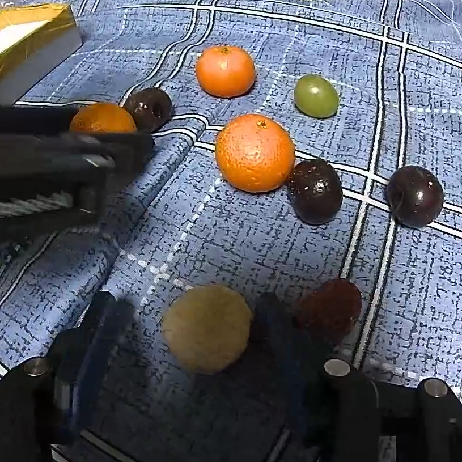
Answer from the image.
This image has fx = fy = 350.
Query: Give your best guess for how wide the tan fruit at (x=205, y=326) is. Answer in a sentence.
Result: It measures about 2.9 cm.
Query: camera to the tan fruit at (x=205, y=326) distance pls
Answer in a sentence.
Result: The camera is 10.9 cm from the tan fruit at (x=205, y=326).
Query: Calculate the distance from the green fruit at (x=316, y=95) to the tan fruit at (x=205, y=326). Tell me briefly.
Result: Somewhere around 13.9 cm.
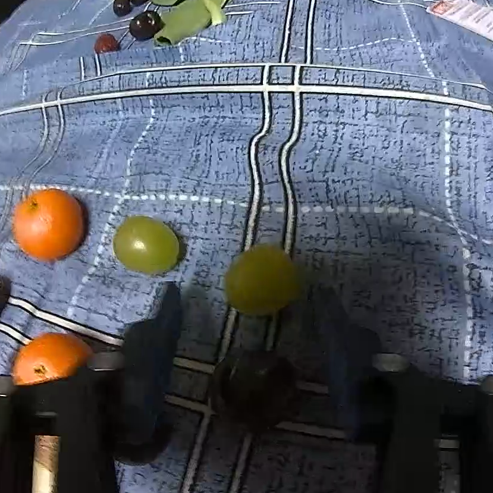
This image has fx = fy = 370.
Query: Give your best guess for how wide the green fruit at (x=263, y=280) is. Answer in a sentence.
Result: It measures about 2.5 cm.
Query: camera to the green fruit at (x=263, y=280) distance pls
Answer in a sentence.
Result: The camera is 11.6 cm from the green fruit at (x=263, y=280).
